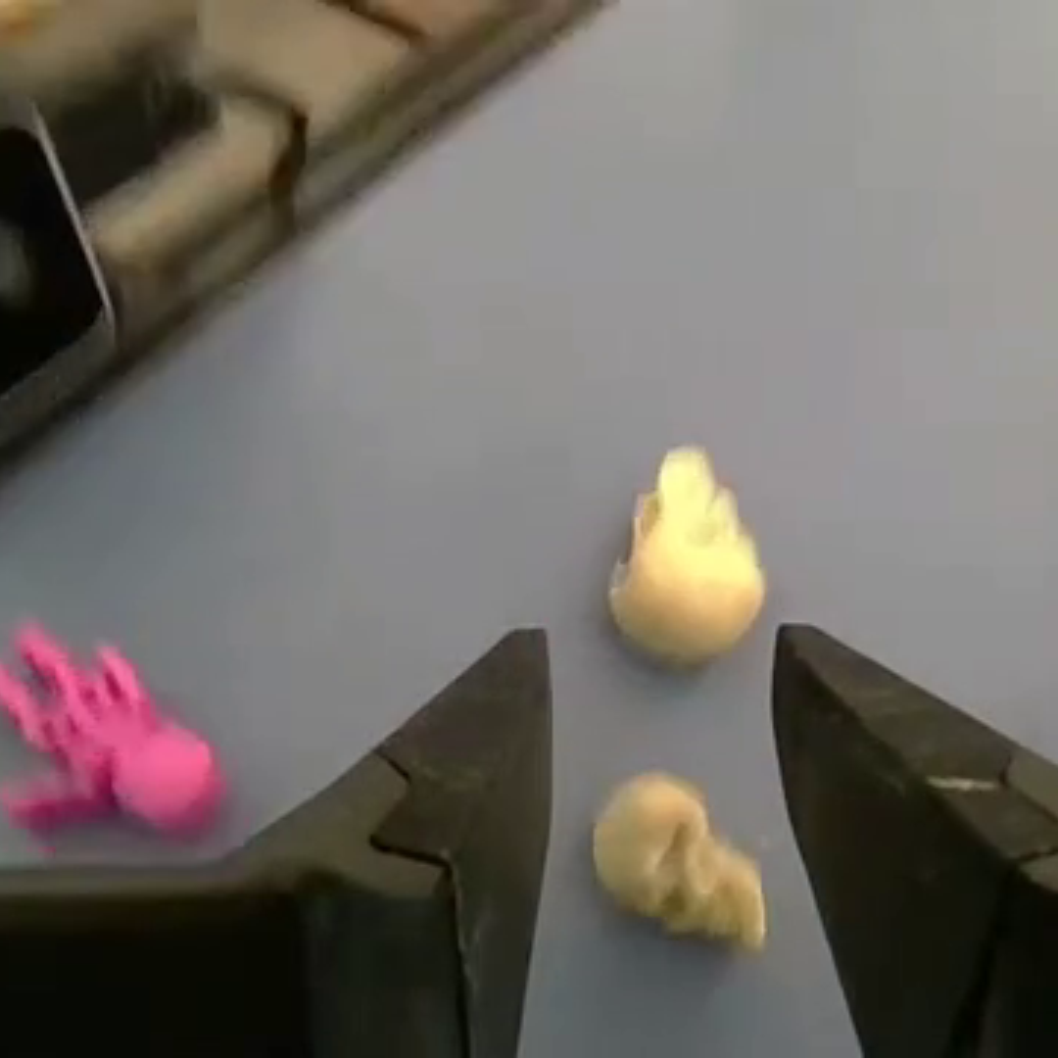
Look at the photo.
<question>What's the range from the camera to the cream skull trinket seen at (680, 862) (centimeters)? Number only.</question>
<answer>12.2</answer>
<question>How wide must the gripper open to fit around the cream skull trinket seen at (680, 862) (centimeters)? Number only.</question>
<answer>1.5</answer>
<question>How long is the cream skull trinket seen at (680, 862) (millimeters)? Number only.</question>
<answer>24</answer>
